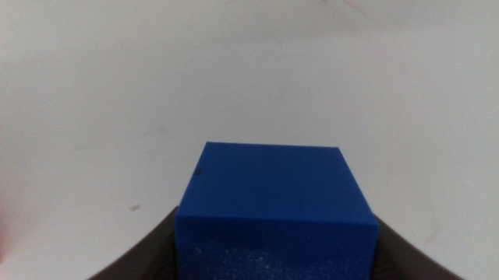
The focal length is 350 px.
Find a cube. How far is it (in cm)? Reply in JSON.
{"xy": [274, 209], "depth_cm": 9.8}
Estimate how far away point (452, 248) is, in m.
0.249
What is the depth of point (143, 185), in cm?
24.2
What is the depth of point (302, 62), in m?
0.226
